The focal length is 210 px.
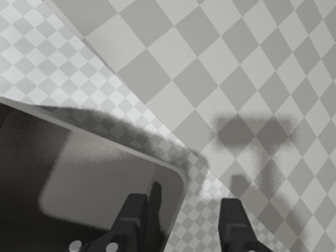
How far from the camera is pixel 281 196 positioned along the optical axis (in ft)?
0.702

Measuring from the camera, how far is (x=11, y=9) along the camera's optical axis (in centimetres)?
13.8

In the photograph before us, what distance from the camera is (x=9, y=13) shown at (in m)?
0.138

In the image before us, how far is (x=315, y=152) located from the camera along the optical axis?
22.9 cm

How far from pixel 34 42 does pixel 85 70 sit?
33 mm

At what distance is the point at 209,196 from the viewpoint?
186mm

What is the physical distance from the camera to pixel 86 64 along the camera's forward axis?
152 millimetres

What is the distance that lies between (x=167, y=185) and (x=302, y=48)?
0.671 ft

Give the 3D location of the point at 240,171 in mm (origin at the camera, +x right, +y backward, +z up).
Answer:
(69, -196, -43)

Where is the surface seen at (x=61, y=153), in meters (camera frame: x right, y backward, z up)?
(-0.070, -0.145, -0.018)

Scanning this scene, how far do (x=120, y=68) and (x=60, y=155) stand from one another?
0.073 metres

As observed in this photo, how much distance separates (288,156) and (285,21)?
0.451 feet

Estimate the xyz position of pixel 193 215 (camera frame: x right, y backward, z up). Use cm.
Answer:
(2.2, -18.1, -7.8)

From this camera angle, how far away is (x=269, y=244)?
0.209m

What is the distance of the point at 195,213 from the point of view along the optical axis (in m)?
0.181

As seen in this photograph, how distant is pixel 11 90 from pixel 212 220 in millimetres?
180

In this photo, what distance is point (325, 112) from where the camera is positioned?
0.233m

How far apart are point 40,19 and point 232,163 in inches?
7.18
